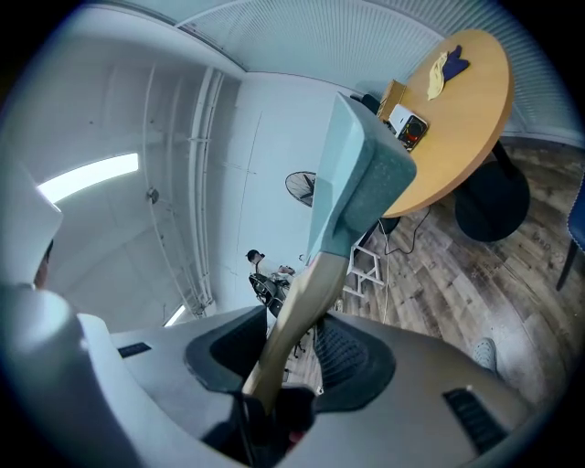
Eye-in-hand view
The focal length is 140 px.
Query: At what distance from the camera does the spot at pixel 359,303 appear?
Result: 1.430 m
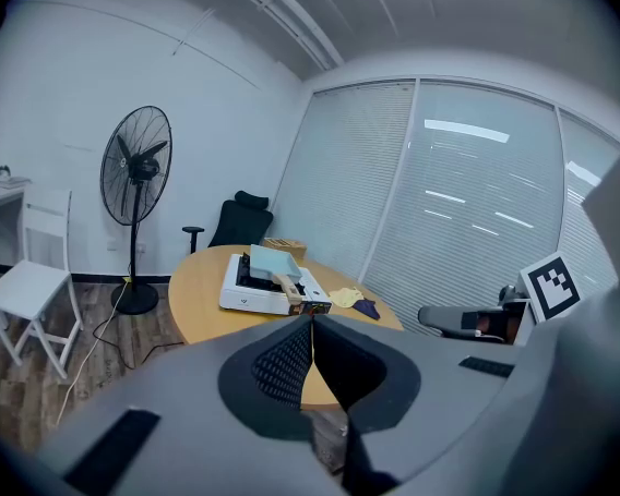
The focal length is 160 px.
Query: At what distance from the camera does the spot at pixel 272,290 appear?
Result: 0.451 m
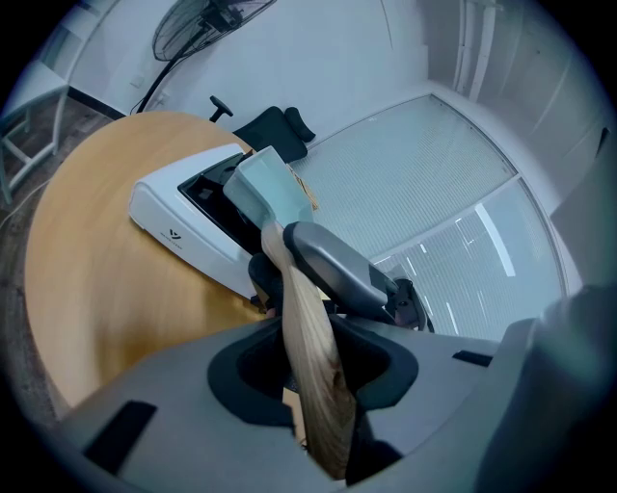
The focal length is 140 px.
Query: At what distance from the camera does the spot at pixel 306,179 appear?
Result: 1.059 m
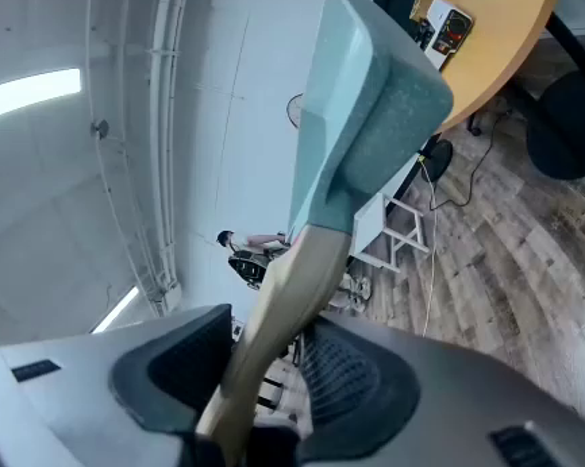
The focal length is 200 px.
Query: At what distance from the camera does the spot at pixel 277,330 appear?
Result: 0.087 m
